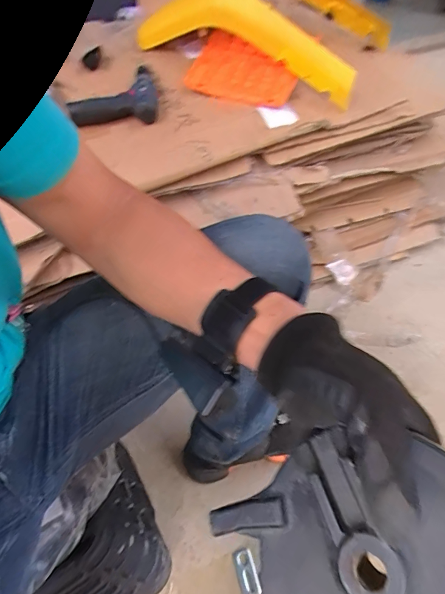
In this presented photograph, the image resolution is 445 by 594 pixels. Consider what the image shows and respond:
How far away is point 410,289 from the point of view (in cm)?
89.9

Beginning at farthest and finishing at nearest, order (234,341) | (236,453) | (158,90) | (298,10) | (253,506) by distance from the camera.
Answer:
(298,10), (158,90), (236,453), (234,341), (253,506)

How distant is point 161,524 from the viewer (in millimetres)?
650

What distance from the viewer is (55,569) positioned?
0.46 m

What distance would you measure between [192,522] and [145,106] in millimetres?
804

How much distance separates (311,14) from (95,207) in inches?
47.87

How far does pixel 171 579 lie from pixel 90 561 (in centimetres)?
18.6

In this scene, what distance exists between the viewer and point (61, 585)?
0.46m

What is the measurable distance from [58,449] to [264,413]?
26.2cm

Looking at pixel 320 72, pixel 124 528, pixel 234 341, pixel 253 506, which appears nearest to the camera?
pixel 253 506

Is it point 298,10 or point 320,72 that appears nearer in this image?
point 320,72

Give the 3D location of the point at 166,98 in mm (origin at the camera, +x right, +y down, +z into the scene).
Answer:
(-133, -475, 892)

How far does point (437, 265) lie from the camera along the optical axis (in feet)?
3.02

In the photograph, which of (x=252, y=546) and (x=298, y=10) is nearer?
(x=252, y=546)

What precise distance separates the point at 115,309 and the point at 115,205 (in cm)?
11.4

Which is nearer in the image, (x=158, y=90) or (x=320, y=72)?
(x=320, y=72)

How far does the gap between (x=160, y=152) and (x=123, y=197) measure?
1.837ft

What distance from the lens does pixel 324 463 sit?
215mm

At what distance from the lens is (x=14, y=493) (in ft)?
1.20

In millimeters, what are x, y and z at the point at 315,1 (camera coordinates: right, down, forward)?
(266, -848, 1040)

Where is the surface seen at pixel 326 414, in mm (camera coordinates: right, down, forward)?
(59, 66, 216)

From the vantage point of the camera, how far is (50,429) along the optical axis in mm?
395

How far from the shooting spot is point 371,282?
3.078 ft
